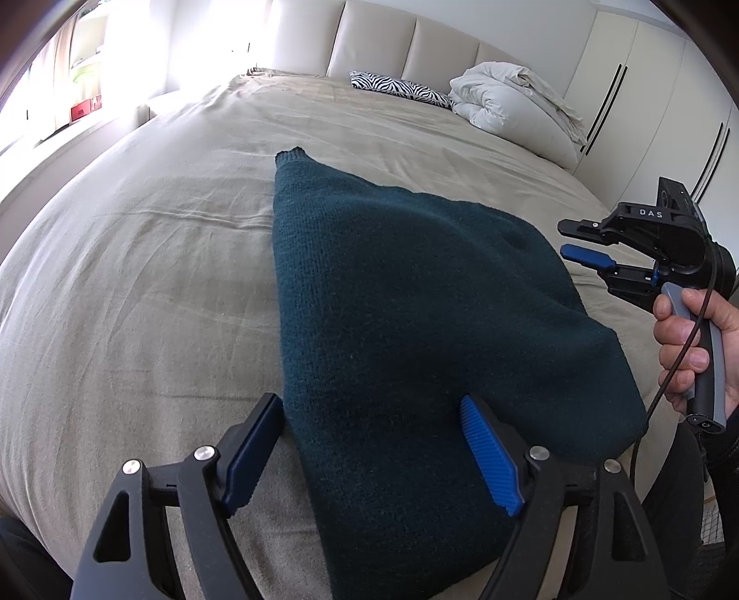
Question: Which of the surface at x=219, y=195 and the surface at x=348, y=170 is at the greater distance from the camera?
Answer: surface at x=348, y=170

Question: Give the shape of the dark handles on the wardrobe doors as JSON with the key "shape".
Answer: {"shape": "long straight bar"}

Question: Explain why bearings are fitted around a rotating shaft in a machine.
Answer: Bearings support the shaft and reduce friction so that it turns smoothly.

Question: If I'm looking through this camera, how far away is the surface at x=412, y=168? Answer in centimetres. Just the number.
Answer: 35.9

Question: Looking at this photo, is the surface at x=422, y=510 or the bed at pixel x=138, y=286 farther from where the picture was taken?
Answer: bed at pixel x=138, y=286

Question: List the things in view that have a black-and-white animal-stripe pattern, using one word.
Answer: Pillow

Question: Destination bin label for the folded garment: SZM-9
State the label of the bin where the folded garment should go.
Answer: Bin SZM-9

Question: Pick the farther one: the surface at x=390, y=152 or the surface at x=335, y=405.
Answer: surface at x=390, y=152

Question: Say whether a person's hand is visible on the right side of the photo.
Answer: Yes, a hand is visible.

